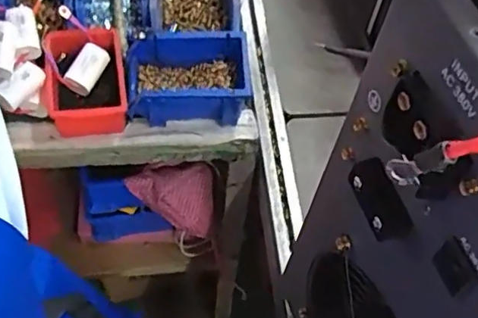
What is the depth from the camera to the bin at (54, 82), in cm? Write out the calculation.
Edge pixels: (82, 30), (82, 136)
Actual size across the line of sight ≈ 14.2 cm
Size in pixels = 136 - 30 = 106 px
Focal length ≈ 570 px
Depth = focal length · actual size / size in pixels = 570 · 14.2 / 106 = 76.4 cm
